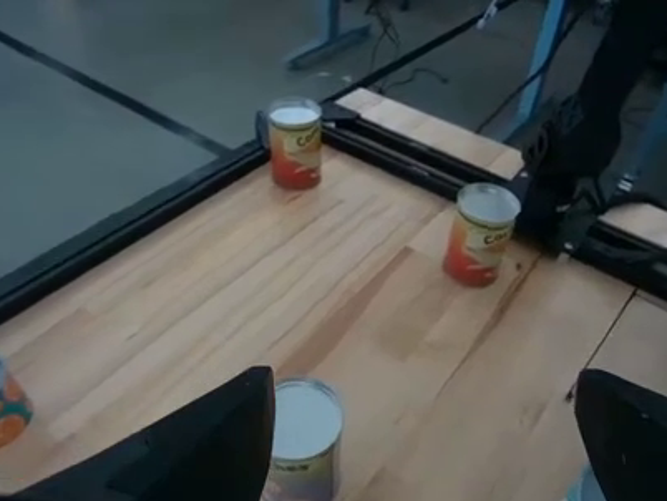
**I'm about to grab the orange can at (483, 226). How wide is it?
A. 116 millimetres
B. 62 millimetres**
B

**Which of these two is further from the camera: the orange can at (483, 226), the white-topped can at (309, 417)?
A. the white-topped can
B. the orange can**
B

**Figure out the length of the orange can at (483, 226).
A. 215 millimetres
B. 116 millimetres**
B

